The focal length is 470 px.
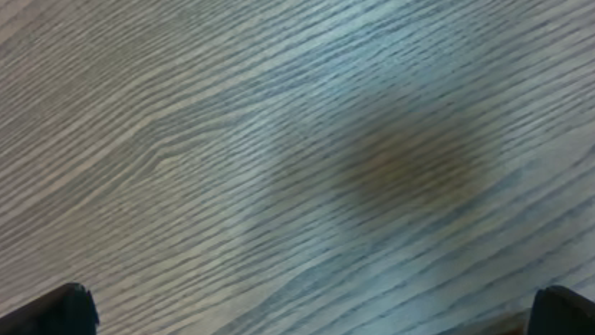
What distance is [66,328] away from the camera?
0.088 meters

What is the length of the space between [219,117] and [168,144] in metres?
0.031

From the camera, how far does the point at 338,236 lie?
230 millimetres

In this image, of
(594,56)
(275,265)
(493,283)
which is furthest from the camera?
(275,265)

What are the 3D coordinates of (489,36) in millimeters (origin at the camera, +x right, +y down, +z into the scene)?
(86, -59, 203)

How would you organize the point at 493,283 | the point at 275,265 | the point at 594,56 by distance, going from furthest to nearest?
the point at 275,265, the point at 493,283, the point at 594,56

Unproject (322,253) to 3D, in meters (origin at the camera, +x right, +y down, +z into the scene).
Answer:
(0.013, 0.042, 0.232)

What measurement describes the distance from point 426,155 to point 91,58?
0.179m

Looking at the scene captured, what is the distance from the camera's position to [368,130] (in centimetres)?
22.0

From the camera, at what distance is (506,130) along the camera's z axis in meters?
0.207

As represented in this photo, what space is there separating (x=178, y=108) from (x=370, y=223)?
0.112m

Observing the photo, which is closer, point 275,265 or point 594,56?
point 594,56

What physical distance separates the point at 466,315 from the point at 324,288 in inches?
2.70

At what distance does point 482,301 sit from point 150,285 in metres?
0.169

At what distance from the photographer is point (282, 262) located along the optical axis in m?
0.237

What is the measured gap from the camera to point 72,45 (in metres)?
0.246

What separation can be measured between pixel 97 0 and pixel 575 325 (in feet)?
0.815

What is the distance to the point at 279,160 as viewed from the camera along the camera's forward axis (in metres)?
0.231

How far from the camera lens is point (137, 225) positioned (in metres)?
0.252

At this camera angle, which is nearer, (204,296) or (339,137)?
(339,137)

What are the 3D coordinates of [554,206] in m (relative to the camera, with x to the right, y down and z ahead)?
(0.116, 0.017, 0.207)

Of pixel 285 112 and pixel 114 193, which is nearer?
pixel 285 112

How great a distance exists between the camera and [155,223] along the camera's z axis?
24.9 cm
